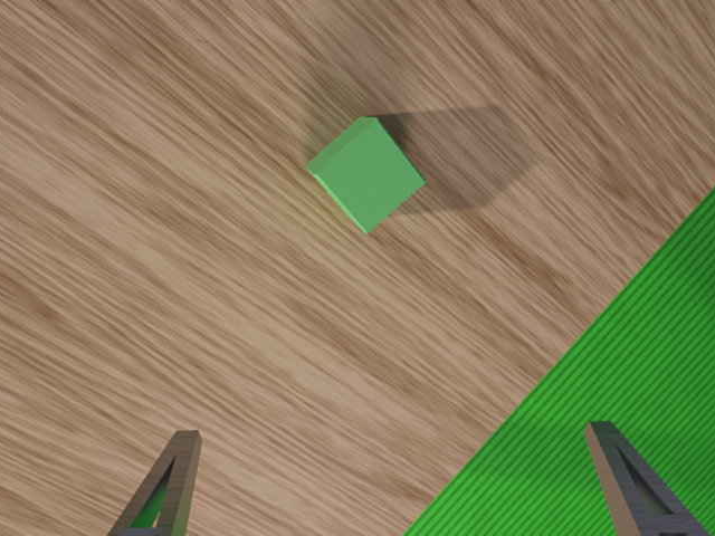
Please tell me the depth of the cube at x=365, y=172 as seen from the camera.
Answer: Roughly 22.9 cm.
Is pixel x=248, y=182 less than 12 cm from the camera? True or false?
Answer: False.
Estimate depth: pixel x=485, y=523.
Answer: Roughly 114.2 cm.
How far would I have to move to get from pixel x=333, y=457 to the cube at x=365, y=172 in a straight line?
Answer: Roughly 16.7 cm.
